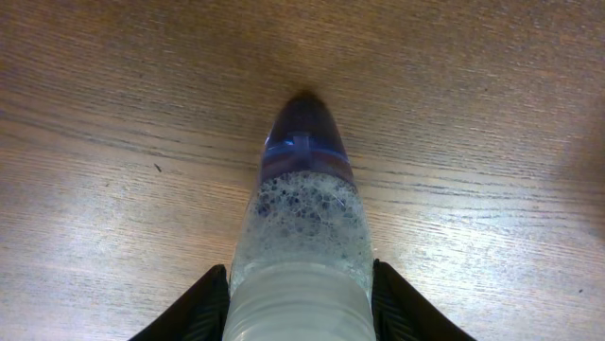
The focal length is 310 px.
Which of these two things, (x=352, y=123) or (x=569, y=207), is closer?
(x=352, y=123)

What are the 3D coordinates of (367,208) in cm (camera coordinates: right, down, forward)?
(4.3, 2.5, 20.6)

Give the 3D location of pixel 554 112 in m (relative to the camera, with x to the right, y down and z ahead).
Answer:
(0.147, -0.035, 0.178)

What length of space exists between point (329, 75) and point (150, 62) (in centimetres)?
9.8

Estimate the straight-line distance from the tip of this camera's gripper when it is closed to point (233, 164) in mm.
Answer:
113

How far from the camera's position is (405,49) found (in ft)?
0.536

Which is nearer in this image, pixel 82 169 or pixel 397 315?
pixel 397 315

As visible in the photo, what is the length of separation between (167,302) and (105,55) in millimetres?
186

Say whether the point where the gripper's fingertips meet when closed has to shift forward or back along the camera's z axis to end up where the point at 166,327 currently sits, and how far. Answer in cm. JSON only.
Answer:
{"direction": "back", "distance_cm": 3.6}

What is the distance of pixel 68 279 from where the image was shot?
235mm

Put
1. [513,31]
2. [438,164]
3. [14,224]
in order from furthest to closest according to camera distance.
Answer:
[14,224]
[438,164]
[513,31]

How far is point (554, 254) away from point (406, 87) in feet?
0.571

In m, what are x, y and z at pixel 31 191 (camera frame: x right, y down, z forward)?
(-0.180, 0.014, 0.201)

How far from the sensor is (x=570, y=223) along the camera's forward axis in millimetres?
211

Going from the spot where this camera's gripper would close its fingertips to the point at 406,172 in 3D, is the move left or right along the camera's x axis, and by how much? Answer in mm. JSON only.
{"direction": "right", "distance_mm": 67}

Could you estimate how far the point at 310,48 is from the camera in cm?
16.4

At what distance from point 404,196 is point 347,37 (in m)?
0.106

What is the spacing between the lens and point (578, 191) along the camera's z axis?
0.200 metres

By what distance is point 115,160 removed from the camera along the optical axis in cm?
19.2

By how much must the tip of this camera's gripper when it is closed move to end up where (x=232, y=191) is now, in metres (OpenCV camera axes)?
(-0.046, -0.020, 0.106)

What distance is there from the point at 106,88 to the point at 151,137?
3.6 centimetres

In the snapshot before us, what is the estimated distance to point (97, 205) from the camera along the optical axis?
20.6 centimetres

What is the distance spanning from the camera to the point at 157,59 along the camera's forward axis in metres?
0.166

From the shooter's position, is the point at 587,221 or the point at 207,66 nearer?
the point at 207,66

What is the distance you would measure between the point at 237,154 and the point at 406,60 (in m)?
0.112

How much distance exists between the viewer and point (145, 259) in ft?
0.741

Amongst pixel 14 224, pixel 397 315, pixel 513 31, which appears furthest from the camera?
pixel 14 224
